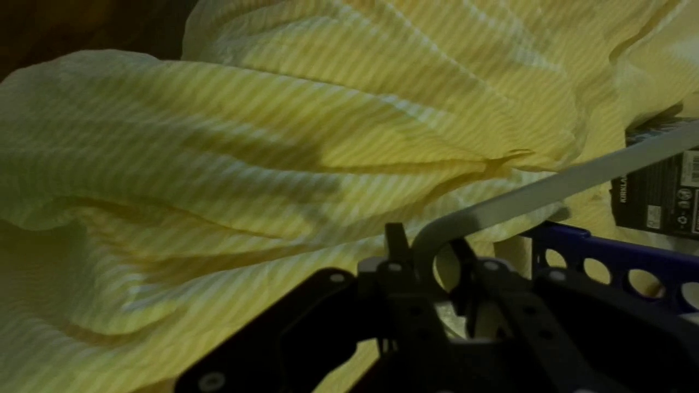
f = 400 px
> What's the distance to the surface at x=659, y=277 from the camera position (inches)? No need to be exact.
11 in
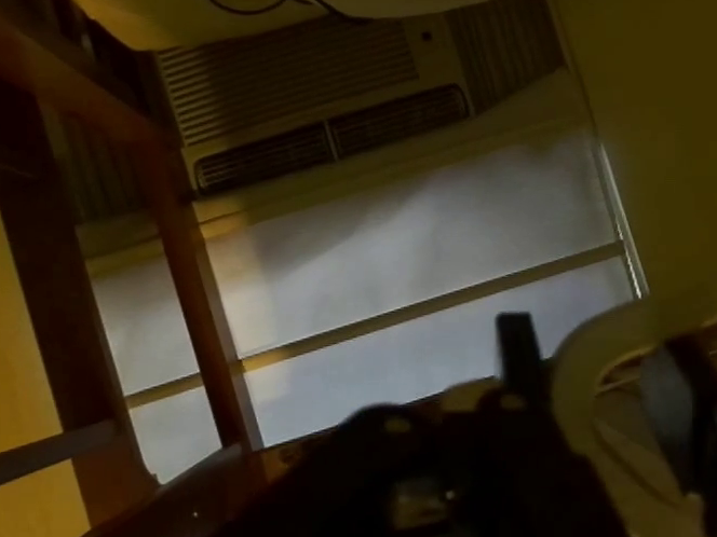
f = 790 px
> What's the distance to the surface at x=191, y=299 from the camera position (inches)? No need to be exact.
46 in
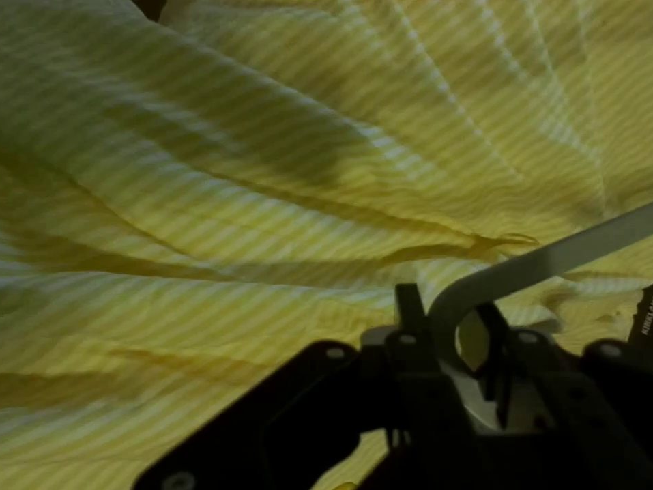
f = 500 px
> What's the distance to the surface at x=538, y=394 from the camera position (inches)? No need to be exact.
4 in
